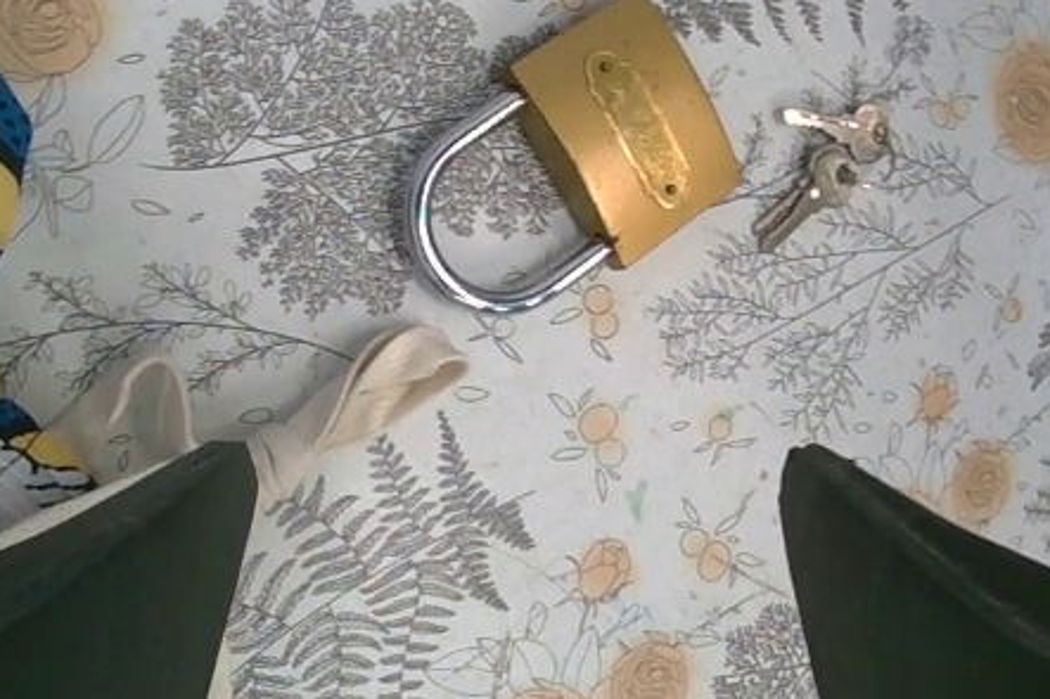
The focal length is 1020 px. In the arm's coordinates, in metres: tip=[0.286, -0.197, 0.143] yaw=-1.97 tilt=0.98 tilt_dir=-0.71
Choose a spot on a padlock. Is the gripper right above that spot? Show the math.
Padlock: pixel (605, 95)
Spot straight below the gripper: (327, 422)
Gap right in the picture ≈ 0.075 m
Gap up in the picture ≈ 0.090 m
Picture right, in the arm's axes = (cos(yaw), sin(yaw)) = (cos(-1.97), sin(-1.97)) = (-0.389, -0.921)
Picture up, in the arm's axes = (-sin(yaw), cos(yaw)) = (0.921, -0.389)
Move = gap right · picture right + gap up · picture up = 0.075 · (-0.389, -0.921) + 0.090 · (0.921, -0.389) = (0.054, -0.104) m
Goal = tip + move = (0.286, -0.197) + (0.054, -0.104) = (0.340, -0.301) m
Distance to move = √(0.054² + (-0.104)²) = 0.117 m
Lined up (within 0.02 m)? 0.117 ≥ 0.02, so no
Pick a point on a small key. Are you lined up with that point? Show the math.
Small key: pixel (830, 183)
Spot straight below the gripper: (327, 422)
Gap right in the picture ≈ 0.165 m
Gap up in the picture ≈ 0.074 m
Picture right, in the arm's axes = (cos(yaw), sin(yaw)) = (cos(-1.97), sin(-1.97)) = (-0.389, -0.921)
Picture up, in the arm's axes = (-sin(yaw), cos(yaw)) = (0.921, -0.389)
Move = gap right · picture right + gap up · picture up = 0.165 · (-0.389, -0.921) + 0.074 · (0.921, -0.389) = (0.004, -0.181) m
Goal = tip + move = (0.286, -0.197) + (0.004, -0.181) = (0.290, -0.378) m
Distance to move = √(0.004² + (-0.181)²) = 0.181 m
Lined up (within 0.02 m)? 0.181 ≥ 0.02, so no
